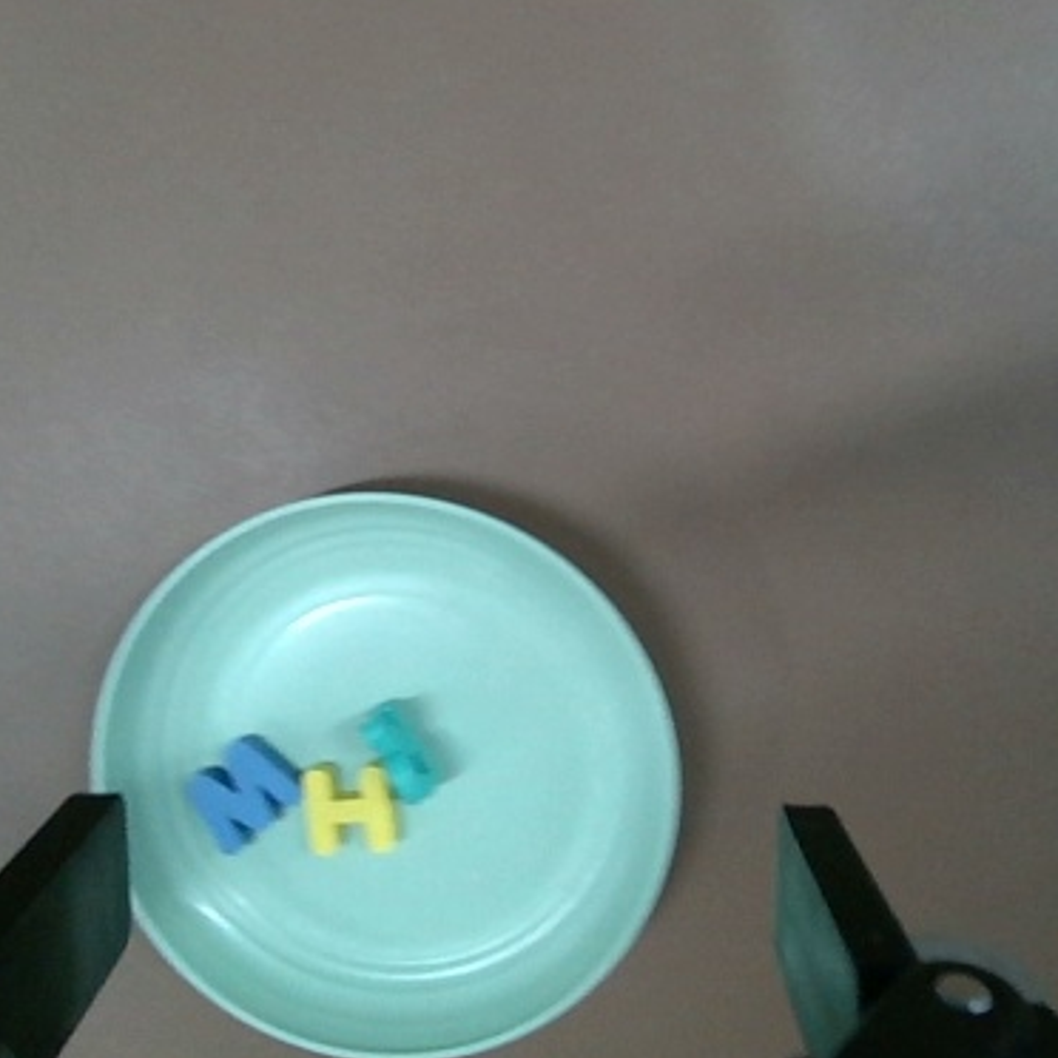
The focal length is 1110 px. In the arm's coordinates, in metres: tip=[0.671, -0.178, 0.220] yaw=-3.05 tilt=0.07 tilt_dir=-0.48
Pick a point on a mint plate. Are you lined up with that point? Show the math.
Mint plate: pixel (487, 885)
Where the gripper would land: (533, 594)
Error right in the image ≈ -0.020 m
Error up in the image ≈ -0.107 m
Image right, in the arm's axes = (cos(yaw), sin(yaw)) = (cos(-3.05), sin(-3.05)) = (-0.996, -0.091)
Image up, in the arm's axes = (-sin(yaw), cos(yaw)) = (0.091, -0.996)
Move = error right × image right + error up × image up = -0.020 × (-0.996, -0.091) + (-0.107) × (0.091, -0.996) = (0.010, 0.108) m
Target = tip + move = (0.671, -0.178) + (0.010, 0.108) = (0.681, -0.070) m
Length of the move = √(0.010² + 0.108²) = 0.108 m
Lined up (within 0.02 m)? 0.108 ≥ 0.02, so no
